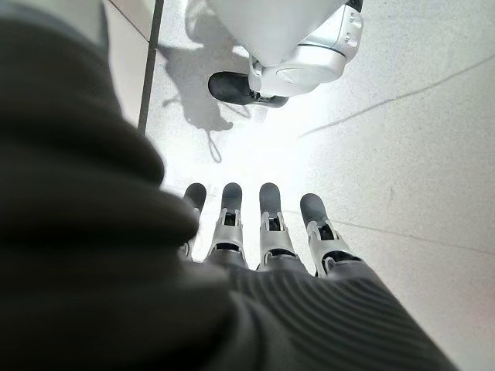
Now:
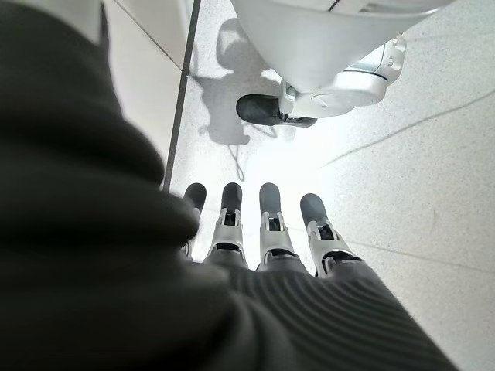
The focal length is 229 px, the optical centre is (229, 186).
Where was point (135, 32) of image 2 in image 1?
out of view
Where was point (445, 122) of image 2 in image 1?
[404, 105]
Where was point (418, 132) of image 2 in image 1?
[379, 114]
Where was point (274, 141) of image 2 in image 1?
[248, 121]
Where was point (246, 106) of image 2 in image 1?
[218, 83]
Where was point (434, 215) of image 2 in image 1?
[390, 191]
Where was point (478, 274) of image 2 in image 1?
[427, 245]
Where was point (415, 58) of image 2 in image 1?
[380, 41]
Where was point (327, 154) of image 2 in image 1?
[297, 134]
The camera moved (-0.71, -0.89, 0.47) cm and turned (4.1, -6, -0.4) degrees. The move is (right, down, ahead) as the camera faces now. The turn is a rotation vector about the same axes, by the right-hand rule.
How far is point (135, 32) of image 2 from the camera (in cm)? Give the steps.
Match in image 1: out of view, so can't triangulate
Estimated depth ≈ 31.7 cm
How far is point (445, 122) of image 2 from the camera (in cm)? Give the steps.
Match in image 1: (404, 105)
Lens distortion: small
With the camera's turn undone = (404, 105) rotated by (-4.1, 6, 0.4) degrees = (441, 118)
Disparity in x = 441 - 445 = -4 px, too small to triangulate
Estimated depth ≈ 47.3 cm
